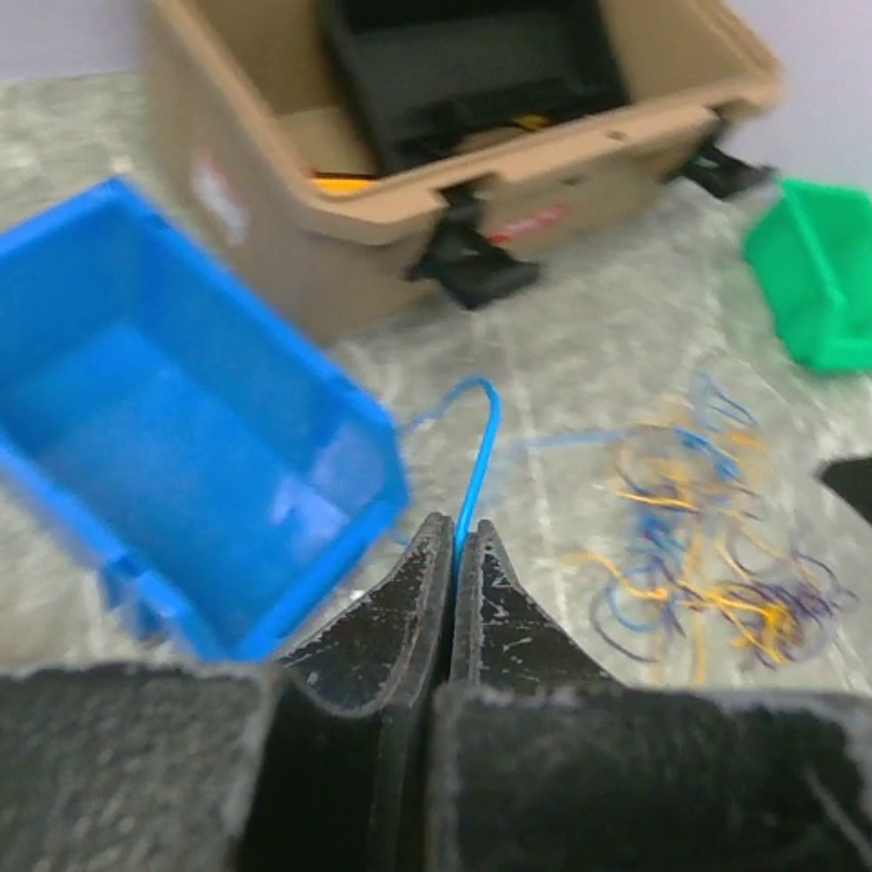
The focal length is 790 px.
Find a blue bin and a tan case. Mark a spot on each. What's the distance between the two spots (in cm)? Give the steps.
Blue bin: pixel (95, 371), depth ≈ 48.6 cm
Tan case: pixel (326, 249), depth ≈ 43.6 cm
Offset in the image plane ≈ 16.8 cm
Depth offset = 48.6 − 43.6 = 5.0 cm
Straight-line distance = √(offset in the image plane² + depth offset²) = √(16.8² + 5.0²) = 17.5 cm
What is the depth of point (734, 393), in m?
0.70
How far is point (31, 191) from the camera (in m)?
0.53
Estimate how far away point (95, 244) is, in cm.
43.4
